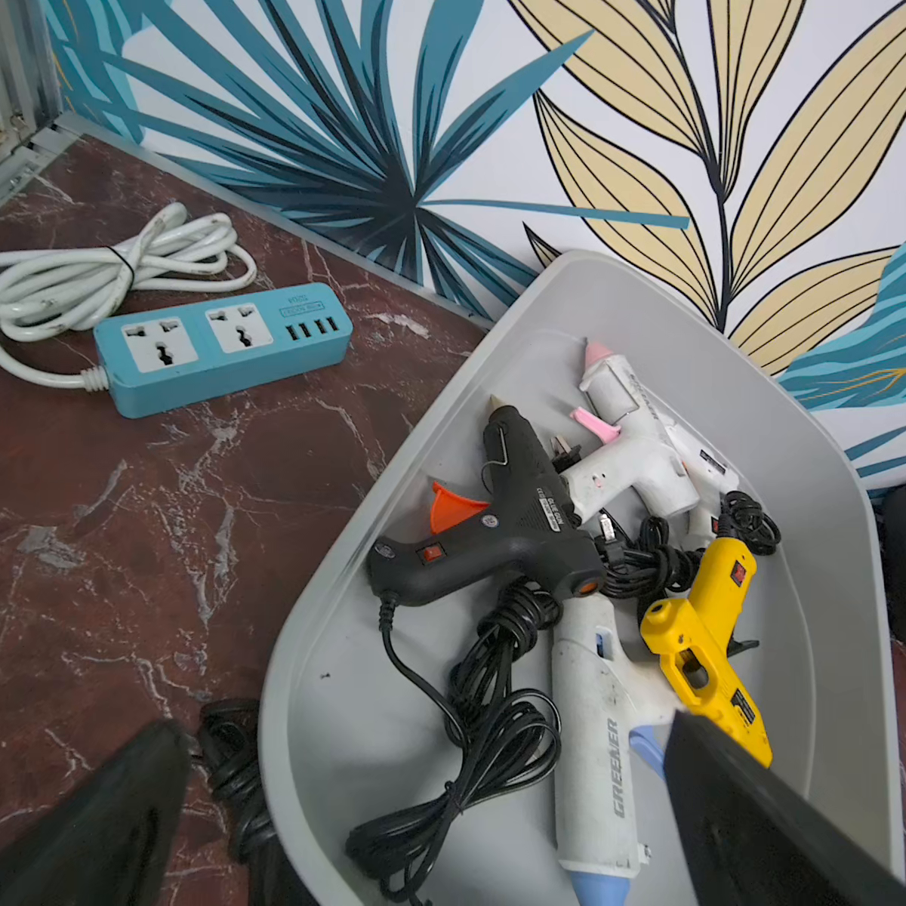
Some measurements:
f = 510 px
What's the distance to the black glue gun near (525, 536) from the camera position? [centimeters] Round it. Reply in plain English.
In this image, the depth of the black glue gun near (525, 536) is roughly 31 centimeters.
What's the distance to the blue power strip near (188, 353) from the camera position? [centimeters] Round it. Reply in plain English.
In this image, the depth of the blue power strip near (188, 353) is roughly 31 centimeters.
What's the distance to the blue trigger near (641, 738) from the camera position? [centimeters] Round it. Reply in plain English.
In this image, the depth of the blue trigger near (641, 738) is roughly 31 centimeters.
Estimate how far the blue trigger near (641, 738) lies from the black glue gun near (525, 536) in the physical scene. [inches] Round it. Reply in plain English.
The distance from the black glue gun near (525, 536) to the blue trigger near (641, 738) is 5 inches.
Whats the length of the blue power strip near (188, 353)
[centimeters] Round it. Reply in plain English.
Measured along its longest side, the blue power strip near (188, 353) is about 16 centimeters.
